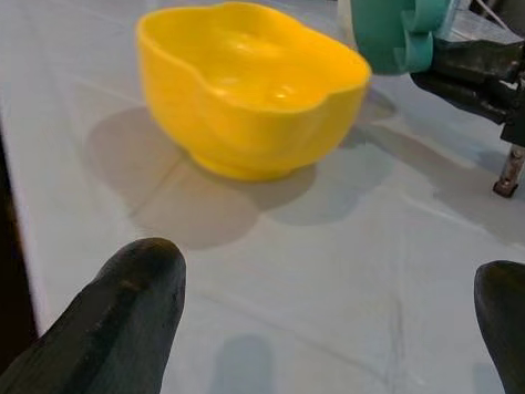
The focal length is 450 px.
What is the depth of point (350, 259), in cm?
19.5
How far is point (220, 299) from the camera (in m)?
0.161
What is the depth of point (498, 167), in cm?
29.8
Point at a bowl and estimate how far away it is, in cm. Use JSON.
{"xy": [251, 85], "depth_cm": 26.5}
